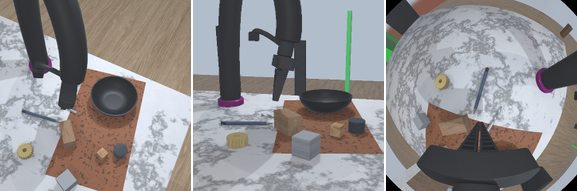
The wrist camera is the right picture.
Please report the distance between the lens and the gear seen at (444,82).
21.6 cm

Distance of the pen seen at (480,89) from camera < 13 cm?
no

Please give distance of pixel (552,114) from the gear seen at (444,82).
40.3 cm

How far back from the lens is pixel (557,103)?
19.9 cm

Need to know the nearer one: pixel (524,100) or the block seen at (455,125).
the block seen at (455,125)

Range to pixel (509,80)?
22.2 cm

